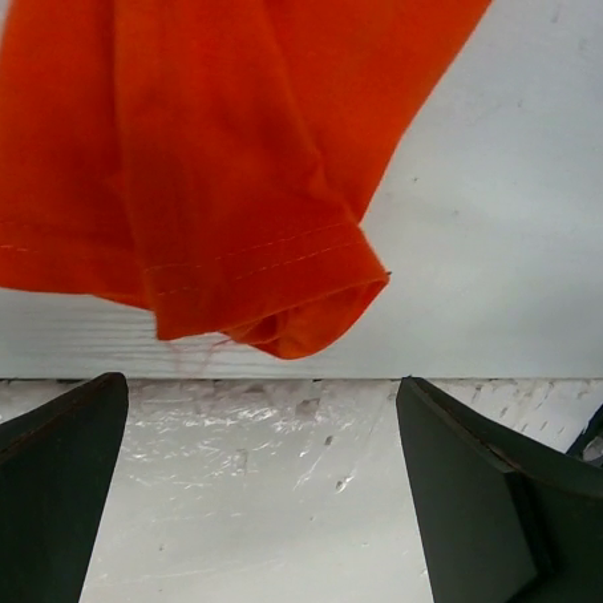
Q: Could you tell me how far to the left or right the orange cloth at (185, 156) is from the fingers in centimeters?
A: left by 1.7 centimeters
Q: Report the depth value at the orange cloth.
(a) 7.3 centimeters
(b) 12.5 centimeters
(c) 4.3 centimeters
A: b
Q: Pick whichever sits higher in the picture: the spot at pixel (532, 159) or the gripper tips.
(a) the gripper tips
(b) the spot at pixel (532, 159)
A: b
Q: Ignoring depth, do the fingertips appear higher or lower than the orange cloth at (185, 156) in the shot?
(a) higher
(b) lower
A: b
